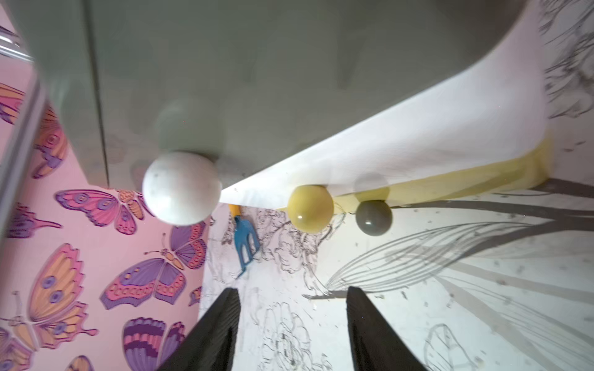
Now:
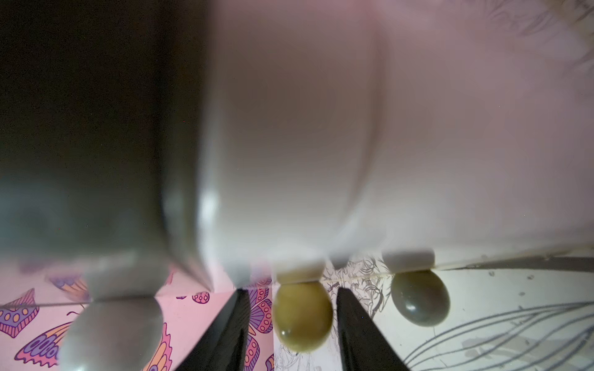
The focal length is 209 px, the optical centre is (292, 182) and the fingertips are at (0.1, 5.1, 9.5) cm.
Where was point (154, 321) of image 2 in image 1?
[216, 182]
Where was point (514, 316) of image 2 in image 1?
[421, 235]
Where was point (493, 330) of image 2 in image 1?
[406, 244]
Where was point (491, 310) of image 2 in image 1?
[409, 232]
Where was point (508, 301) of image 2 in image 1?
[420, 226]
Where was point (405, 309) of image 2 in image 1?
[364, 224]
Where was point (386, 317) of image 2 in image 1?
[332, 242]
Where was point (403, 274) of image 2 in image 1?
[367, 201]
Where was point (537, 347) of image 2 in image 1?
[429, 250]
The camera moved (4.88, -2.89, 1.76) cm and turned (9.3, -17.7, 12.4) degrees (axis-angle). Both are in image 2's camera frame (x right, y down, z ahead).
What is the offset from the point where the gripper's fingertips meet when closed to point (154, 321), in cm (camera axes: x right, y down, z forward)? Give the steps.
In image 1: (216, 182)
Lens distortion: small
Without the rotation = (216, 182) rotated by (-9.3, 17.7, -12.4) degrees = (288, 224)
Disparity in x = 288 - 154 = 134 px
Pixels from centre = 288 - 292 = -4 px
Depth = (focal length * move right - pixels from centre * move ahead) / disparity = (209 * 4.88 - (-4) * 1.76) / 134 = (1019.92 - (-7.04)) / 134 = 1026.96 / 134 = 7.7 cm
Right of the camera ~ -5.1 cm
Down from the camera ~ 4.8 cm
Offset = (right, down, depth) - fingertips = (-5.1, 4.8, 7.7) - (0.1, 5.1, 9.5) = (-5.2, -0.3, -1.8) cm
Would the fingertips close on that exact spot? no
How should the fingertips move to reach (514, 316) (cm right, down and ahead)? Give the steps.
In image 1: (421, 235)
Lens distortion: small
Without the rotation = (421, 235) rotated by (-9.3, 17.7, -12.4) degrees = (566, 247)
Disparity in y = 247 - 316 = -69 px
Pixels from centre = 247 - 182 = 65 px
Depth = (focal length * move down - pixels from centre * move ahead) / disparity = (209 * (-2.89) - 65 * 1.76) / (-69) = (-604.01 - 114.4) / (-69) = -718.41 / (-69) = 10.4 cm
Right of the camera ~ 11.1 cm
Down from the camera ~ 6.3 cm
Offset = (right, down, depth) - fingertips = (11.1, 6.3, 10.4) - (0.1, 5.1, 9.5) = (11.0, 1.2, 0.9) cm
Would the fingertips close on that exact spot? no
